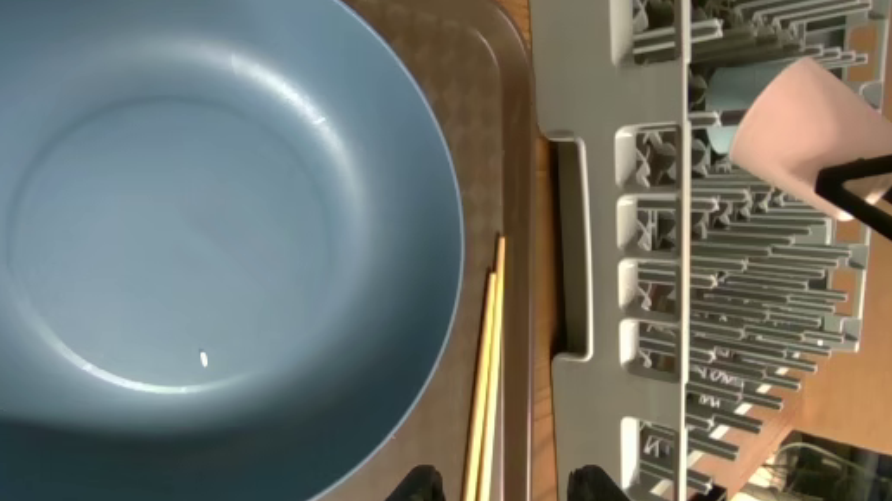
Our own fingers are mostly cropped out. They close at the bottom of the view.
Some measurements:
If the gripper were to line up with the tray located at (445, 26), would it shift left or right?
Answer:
Hmm, left.
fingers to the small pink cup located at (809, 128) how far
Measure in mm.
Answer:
Approximately 327 millimeters.
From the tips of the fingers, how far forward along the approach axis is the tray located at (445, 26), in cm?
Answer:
About 26.0 centimeters, forward only.
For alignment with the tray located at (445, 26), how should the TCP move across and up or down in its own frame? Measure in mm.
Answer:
The gripper should go 34 millimeters to the left and 70 millimeters up.
